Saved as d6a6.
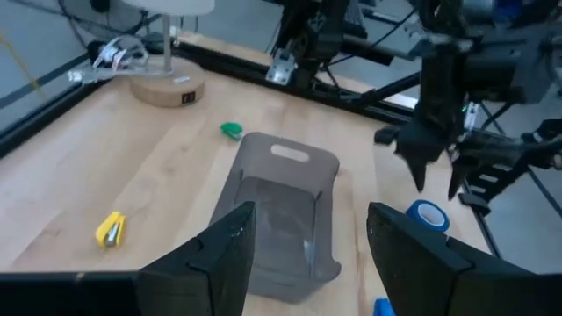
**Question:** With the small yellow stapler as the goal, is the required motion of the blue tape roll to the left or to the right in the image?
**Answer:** left

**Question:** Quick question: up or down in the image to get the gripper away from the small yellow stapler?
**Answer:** up

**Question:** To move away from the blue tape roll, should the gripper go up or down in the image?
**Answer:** up

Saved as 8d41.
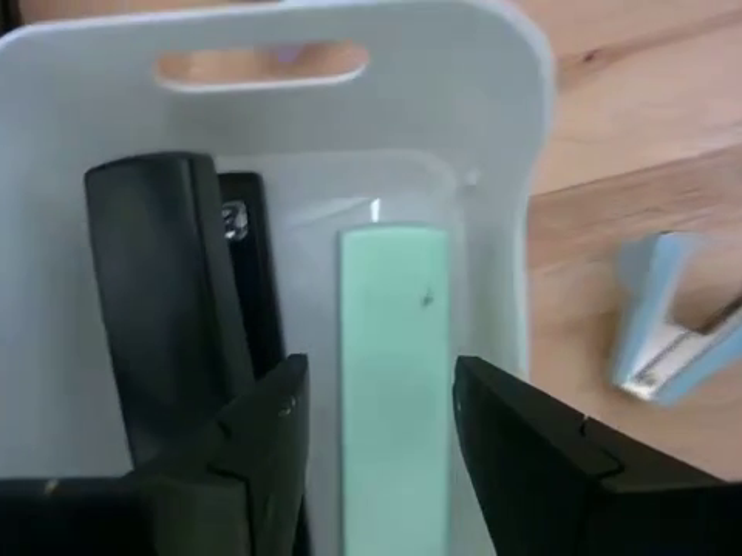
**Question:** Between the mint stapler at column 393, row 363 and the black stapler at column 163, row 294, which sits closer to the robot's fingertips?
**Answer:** the mint stapler

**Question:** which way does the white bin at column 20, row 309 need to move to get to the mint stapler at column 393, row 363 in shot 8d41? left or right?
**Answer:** right

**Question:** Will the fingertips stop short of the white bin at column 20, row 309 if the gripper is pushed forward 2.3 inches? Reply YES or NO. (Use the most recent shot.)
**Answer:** NO

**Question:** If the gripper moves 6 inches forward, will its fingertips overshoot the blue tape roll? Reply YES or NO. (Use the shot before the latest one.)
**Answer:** NO

